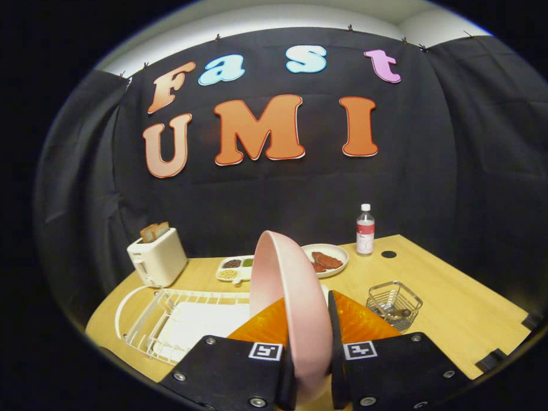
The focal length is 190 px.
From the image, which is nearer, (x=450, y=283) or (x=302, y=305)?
(x=302, y=305)

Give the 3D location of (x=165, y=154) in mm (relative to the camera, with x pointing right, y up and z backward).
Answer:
(-479, 251, -722)

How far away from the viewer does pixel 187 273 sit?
0.58m

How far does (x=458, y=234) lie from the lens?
2.021ft

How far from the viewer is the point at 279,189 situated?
28.91 inches

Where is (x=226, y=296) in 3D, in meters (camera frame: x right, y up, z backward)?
(-0.111, -0.221, -0.370)

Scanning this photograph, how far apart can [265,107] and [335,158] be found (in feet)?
1.18

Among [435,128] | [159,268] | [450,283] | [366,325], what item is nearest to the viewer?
[366,325]

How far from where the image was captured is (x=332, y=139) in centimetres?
68.3

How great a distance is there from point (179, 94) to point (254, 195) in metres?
0.66

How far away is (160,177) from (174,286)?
520 millimetres

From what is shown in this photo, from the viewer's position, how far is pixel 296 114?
0.67 meters

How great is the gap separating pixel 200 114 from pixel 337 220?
0.76m

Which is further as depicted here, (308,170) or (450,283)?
(308,170)

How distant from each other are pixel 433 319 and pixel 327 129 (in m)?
0.77

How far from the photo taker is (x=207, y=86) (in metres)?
0.65

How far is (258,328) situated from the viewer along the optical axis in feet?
0.28

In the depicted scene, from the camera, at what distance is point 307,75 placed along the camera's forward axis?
62.7cm

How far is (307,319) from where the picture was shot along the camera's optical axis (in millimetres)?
81

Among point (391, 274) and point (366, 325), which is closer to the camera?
point (366, 325)

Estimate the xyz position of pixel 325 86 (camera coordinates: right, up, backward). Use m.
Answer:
(0.182, 0.562, -0.635)

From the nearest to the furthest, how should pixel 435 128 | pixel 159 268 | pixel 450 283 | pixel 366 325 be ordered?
1. pixel 366 325
2. pixel 450 283
3. pixel 159 268
4. pixel 435 128

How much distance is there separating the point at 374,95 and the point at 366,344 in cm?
92.0
